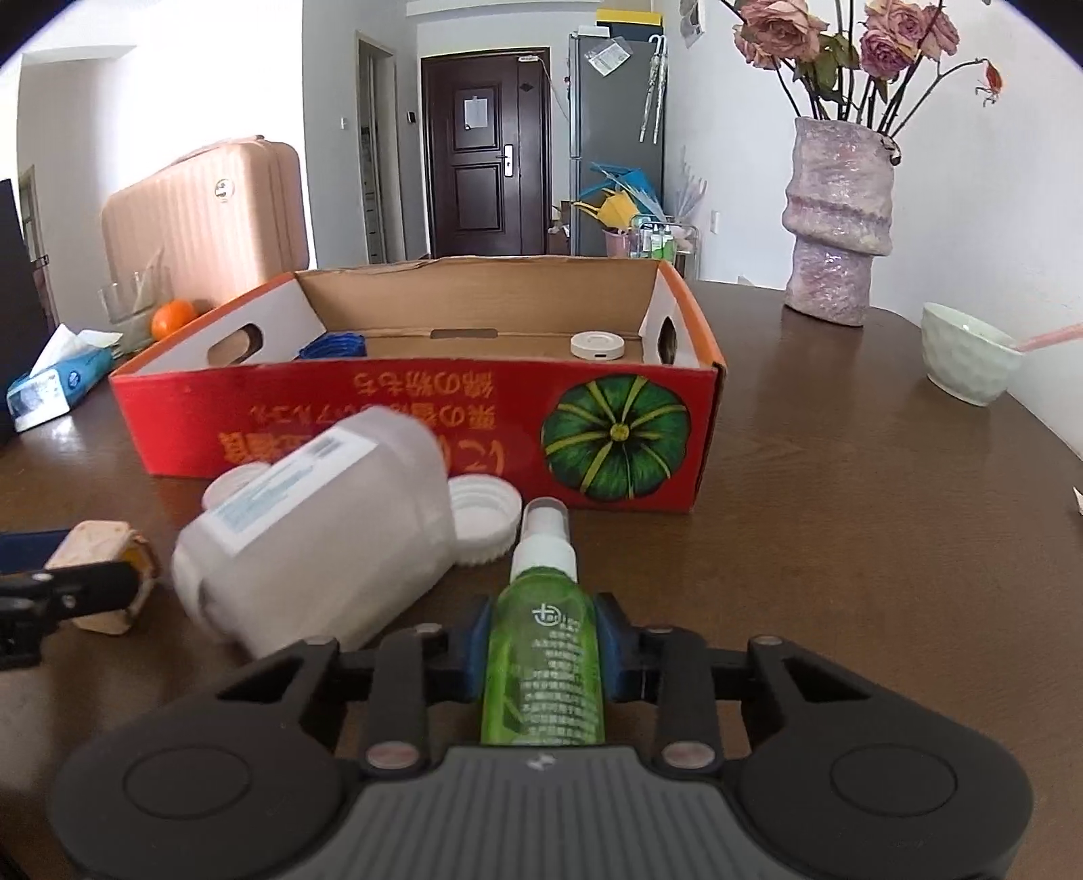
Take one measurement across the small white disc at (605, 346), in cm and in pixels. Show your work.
Actual size ≈ 4.0 cm
Edges: (570, 346), (625, 346)
Size in pixels = 625 - 570 = 55 px
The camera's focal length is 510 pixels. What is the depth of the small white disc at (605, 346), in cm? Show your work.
Distance from the camera = focal length * actual size / size in pixels = 510 * 4.0 / 55 = 37.1 cm
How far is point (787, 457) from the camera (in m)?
0.258
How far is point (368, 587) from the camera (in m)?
0.150
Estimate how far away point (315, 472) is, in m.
0.134
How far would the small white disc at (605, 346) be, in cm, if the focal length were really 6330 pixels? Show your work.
Distance from the camera = focal length * actual size / size in pixels = 6330 * 4.0 / 55 = 460.4 cm
